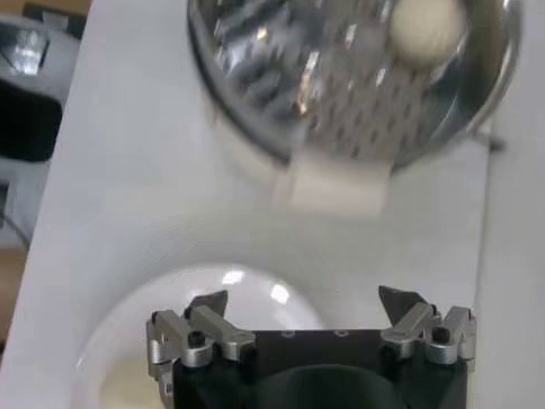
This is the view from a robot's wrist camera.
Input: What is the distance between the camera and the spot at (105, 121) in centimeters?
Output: Depth: 46.8 cm.
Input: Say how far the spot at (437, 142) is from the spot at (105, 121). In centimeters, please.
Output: Somewhere around 38.5 cm.
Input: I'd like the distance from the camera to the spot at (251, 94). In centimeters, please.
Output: 35.0 cm from the camera.
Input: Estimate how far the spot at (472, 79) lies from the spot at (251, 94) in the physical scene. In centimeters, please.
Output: The distance is about 21.4 cm.
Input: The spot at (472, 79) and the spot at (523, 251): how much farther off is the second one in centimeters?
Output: 12.3 cm.
